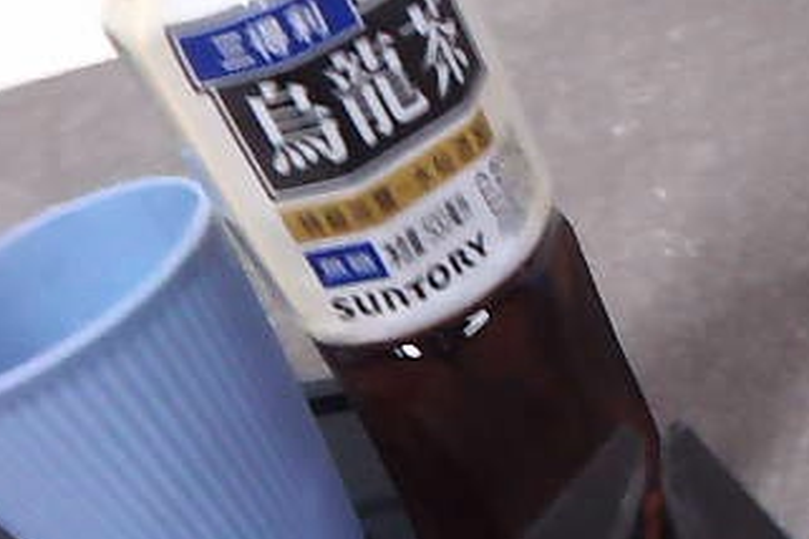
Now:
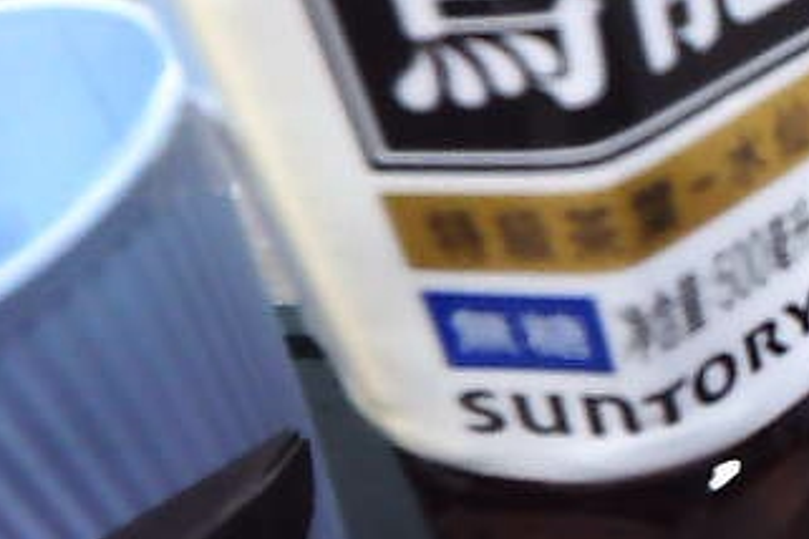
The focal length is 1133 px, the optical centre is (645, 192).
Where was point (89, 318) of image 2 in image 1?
[169, 327]
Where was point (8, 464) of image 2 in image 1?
[136, 401]
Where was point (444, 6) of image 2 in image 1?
[282, 131]
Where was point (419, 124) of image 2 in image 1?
[285, 178]
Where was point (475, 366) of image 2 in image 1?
[334, 285]
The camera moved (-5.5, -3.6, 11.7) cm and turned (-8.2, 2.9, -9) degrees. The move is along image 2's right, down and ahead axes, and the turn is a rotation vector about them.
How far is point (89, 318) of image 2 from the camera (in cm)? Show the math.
Same point in image 1: (169, 327)
Lens distortion: small
With the camera's turn undone = (169, 327) rotated by (8.2, -2.9, 9) degrees = (98, 84)
Disparity in y = 84 - 318 = -234 px
Pixels from centre = 84 - 192 = -108 px
Depth = (focal length · move down - pixels from centre · move ahead) / disparity = (1133 · (-3.6) - (-108) · 11.7) / (-234) = (-4078.8 - (-1263.6)) / (-234) = -2815.2 / (-234) = 12.0 cm
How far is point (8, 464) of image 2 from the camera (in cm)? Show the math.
Same point in image 1: (136, 401)
Lens distortion: small
With the camera's turn undone = (136, 401) rotated by (8.2, -2.9, 9) degrees = (57, 153)
Disparity in y = 153 - 464 = -311 px
Pixels from centre = 153 - 192 = -39 px
Depth = (focal length · move down - pixels from centre · move ahead) / disparity = (1133 · (-3.6) - (-39) · 11.7) / (-311) = (-4078.8 - (-456.3)) / (-311) = -3622.5 / (-311) = 11.6 cm
